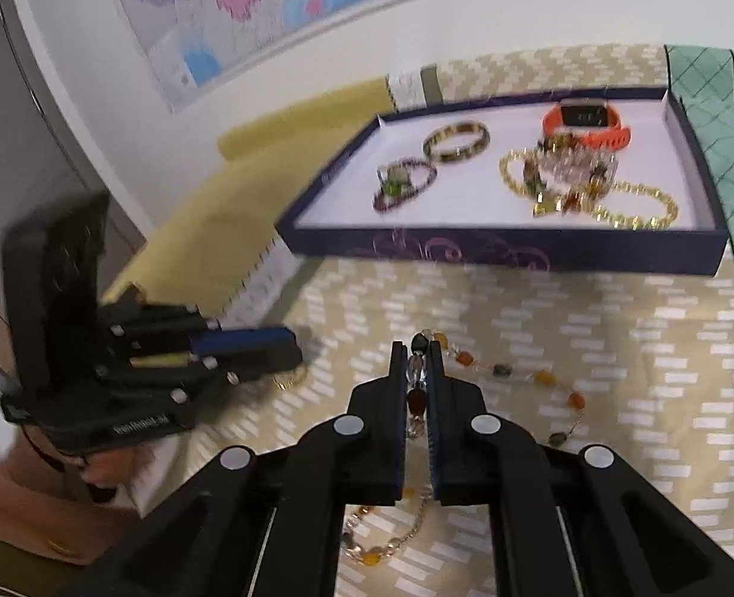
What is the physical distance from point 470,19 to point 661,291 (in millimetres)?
366

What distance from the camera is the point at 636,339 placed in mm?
132

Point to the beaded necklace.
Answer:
(417, 380)

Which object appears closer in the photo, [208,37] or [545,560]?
[545,560]

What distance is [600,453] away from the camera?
6.0cm

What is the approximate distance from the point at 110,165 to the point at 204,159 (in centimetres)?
77.2

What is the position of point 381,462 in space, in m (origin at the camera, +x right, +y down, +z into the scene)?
(0.002, 0.034, 0.072)

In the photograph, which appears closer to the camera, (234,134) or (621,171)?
(621,171)

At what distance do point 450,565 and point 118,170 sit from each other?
1575mm

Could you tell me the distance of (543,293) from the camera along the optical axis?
0.173 meters

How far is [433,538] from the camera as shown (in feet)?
0.404

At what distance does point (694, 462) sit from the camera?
0.286ft

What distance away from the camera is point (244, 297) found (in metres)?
0.292

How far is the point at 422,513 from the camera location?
0.132 m

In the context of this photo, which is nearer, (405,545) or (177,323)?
(405,545)

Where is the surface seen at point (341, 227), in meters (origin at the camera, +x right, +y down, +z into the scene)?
(-0.017, -0.047, 0.239)

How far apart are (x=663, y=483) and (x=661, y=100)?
289mm

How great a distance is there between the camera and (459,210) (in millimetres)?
243
